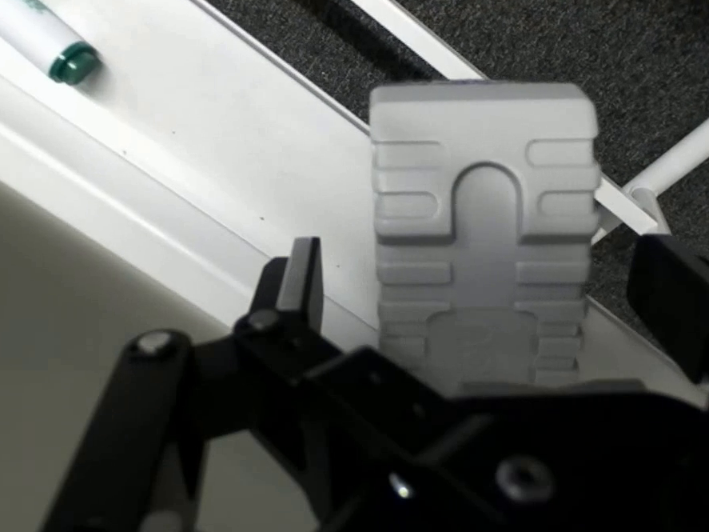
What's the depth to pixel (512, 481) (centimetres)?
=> 7.2 centimetres
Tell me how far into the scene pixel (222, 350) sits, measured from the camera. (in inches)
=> 4.7 inches
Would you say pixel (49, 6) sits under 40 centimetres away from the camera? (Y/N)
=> Y
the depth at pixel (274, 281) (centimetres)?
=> 14.5 centimetres
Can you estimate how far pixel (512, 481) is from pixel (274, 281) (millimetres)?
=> 88 millimetres
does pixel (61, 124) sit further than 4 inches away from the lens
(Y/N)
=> Y
